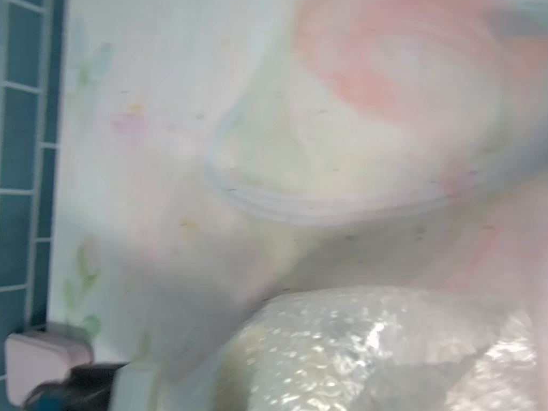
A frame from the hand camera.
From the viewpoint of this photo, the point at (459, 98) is 17.0 centimetres away.
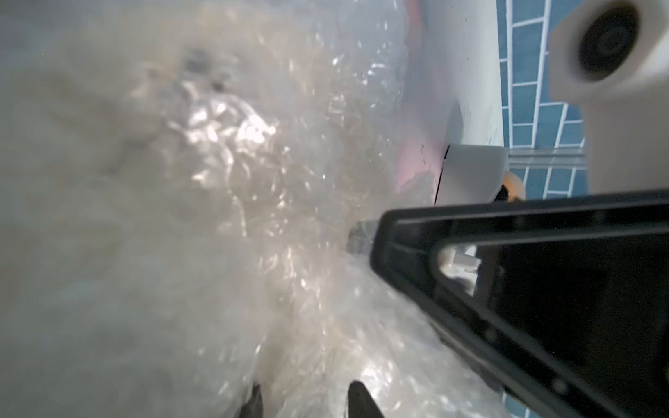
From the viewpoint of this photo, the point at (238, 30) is 7.8 centimetres away.
